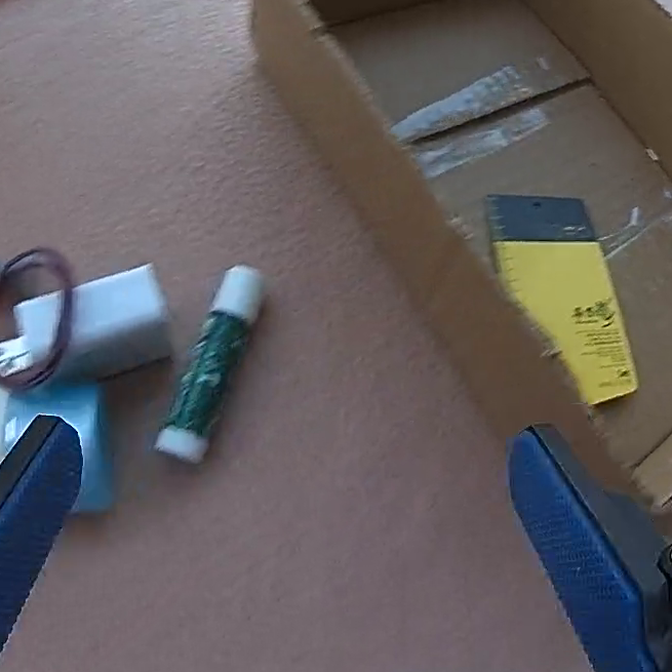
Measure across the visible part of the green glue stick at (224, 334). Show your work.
Real size: about 7.2 cm
Opposite edges: (176, 459), (251, 266)
Apparent size = sqrt((251 - 176)^2 + (459 - 266)^2) = 207 px
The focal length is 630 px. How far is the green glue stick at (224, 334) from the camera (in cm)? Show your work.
Depth = focal length * real size / apparent size = 630 * 7.2 / 207 = 21.9 cm
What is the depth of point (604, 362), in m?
0.219
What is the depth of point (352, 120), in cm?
21.6
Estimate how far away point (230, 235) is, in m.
0.245
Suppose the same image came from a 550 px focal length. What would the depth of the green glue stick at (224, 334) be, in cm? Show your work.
Depth = focal length * real size / apparent size = 550 * 7.2 / 207 = 19.1 cm
